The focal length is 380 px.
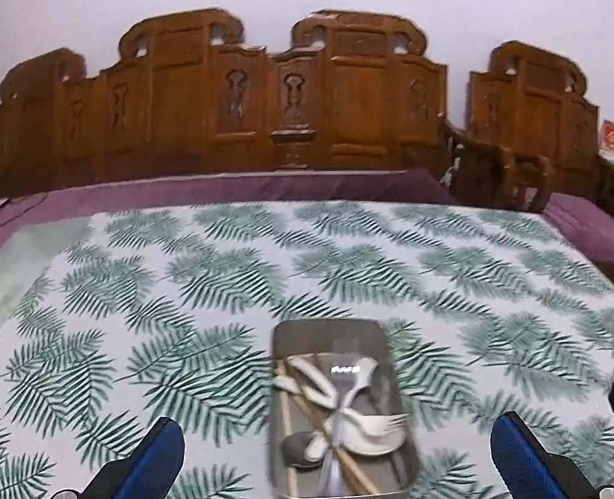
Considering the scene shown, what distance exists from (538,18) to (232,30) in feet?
4.207

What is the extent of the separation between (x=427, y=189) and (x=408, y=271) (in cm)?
76.0

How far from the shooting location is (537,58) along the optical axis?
1295 millimetres

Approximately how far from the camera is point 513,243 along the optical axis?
2.344 feet

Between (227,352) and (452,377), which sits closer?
(452,377)

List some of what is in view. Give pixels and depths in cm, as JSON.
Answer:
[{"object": "leaf-print tablecloth", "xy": [464, 274], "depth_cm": 59.9}]

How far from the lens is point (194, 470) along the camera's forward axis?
297 millimetres

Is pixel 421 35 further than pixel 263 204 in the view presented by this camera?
Yes

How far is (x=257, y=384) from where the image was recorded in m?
0.394

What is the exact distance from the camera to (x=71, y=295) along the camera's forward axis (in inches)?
21.36

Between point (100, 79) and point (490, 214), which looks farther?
point (100, 79)

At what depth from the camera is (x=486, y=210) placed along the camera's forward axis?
2.828ft

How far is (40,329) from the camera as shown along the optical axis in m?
0.468

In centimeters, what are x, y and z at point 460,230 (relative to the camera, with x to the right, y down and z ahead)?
(31.5, -4.5, 74.7)

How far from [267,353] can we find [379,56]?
1.303 m

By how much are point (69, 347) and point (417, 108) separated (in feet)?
4.576

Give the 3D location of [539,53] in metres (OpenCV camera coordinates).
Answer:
(0.968, -0.907, 1.286)

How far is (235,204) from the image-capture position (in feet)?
2.747
